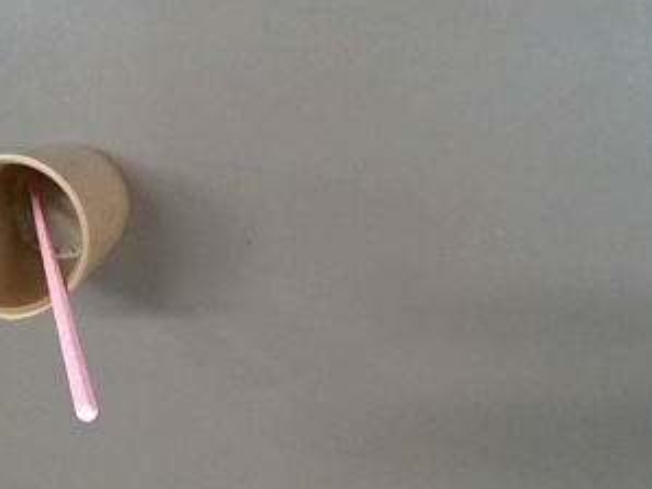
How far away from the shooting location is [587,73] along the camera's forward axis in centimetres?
53.4

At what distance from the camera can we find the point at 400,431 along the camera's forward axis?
56.6 cm

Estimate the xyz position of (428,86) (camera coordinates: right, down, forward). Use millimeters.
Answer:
(61, -97, 528)

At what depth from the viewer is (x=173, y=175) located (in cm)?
52.6

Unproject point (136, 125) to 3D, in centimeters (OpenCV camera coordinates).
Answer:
(-11.9, -7.4, 51.9)

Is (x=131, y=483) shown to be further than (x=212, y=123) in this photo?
Yes

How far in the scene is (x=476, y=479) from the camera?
57.6 cm

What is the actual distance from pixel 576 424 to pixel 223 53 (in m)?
0.333

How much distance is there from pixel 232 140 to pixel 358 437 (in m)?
0.213

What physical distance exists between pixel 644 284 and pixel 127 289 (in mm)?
330

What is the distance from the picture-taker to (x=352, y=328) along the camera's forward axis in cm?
55.1

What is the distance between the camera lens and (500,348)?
0.561 metres

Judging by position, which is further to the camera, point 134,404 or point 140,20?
point 134,404

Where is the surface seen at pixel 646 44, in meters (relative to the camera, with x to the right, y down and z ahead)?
(0.192, -0.120, 0.534)

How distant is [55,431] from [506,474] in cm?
30.4

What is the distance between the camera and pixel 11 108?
1.676ft

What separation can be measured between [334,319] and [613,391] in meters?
0.189

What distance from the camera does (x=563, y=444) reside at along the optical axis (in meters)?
0.576

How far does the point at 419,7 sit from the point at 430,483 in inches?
12.14

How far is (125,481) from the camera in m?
0.559

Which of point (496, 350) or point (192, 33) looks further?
point (496, 350)
